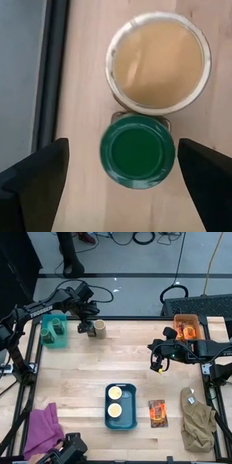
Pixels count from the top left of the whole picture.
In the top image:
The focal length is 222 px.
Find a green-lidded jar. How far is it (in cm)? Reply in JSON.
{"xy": [138, 152], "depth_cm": 12.7}
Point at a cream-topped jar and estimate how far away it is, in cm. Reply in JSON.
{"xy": [159, 63], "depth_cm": 12.2}
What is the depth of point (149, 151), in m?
0.126
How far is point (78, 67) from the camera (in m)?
0.240
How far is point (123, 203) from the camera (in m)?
0.237
